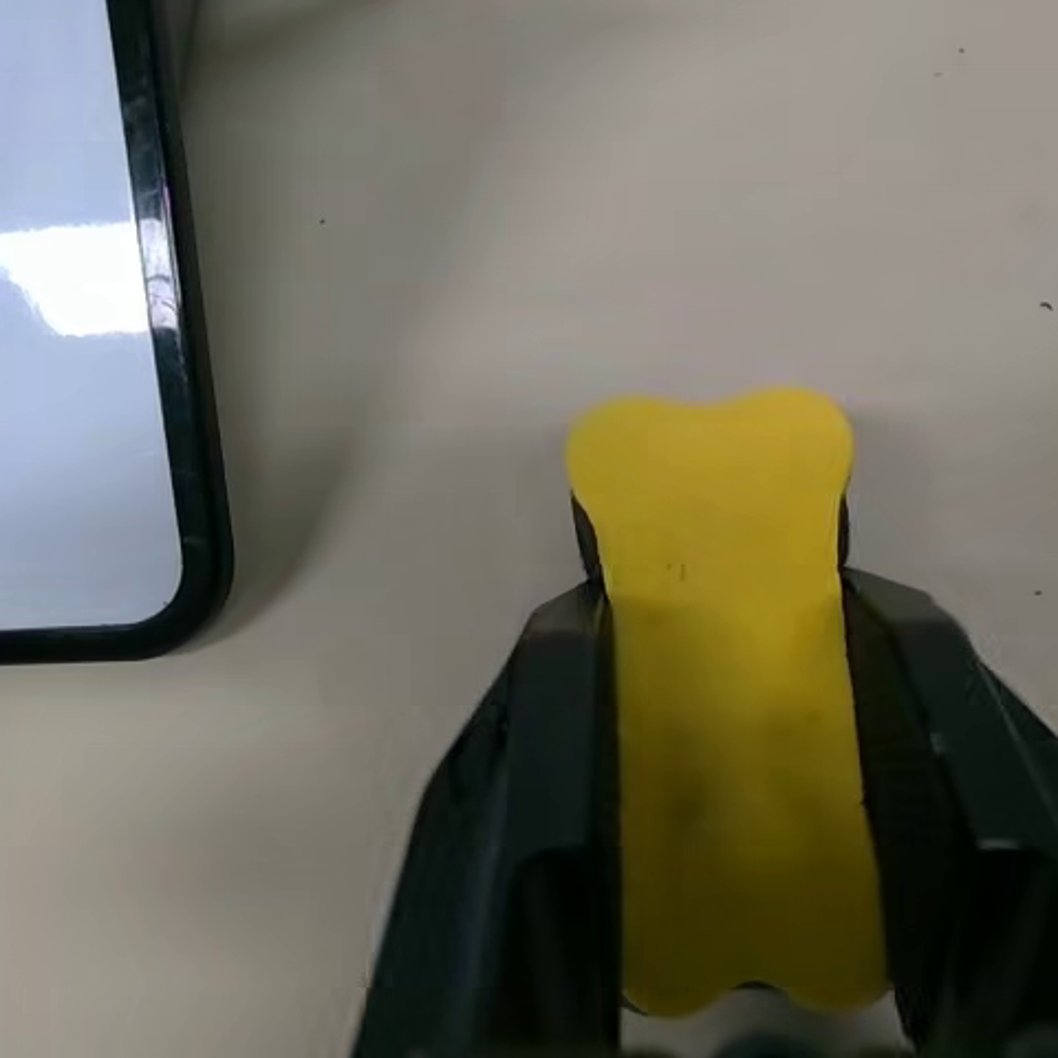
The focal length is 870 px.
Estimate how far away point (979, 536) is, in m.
0.108
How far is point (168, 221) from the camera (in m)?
0.092
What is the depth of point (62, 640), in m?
0.100
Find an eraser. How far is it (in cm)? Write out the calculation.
Location: (715, 472)
Opposite edges: (707, 403), (743, 984)
Span in the image = √((743 − 707)² + (984 − 403)²) = 582 px
Physical span ≈ 5.9 cm
Depth = focal length × physical span ÷ span in the image = 870 × 5.9 ÷ 582 = 8.8 cm
